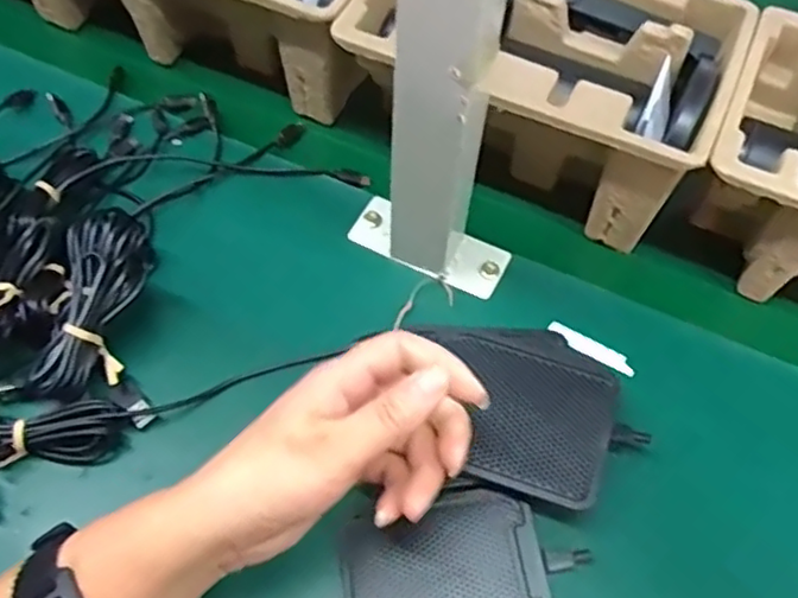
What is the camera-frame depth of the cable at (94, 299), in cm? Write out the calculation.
Edges: (121, 209), (69, 398)
Physical size across the line of sight ≈ 11.1 cm
Size in the image = √((121 - 69)² + (398 - 209)²) = 196 px
Focal length ≈ 740 px
Distance = focal length · physical size / size in the image = 740 · 11.1 / 196 = 41.9 cm
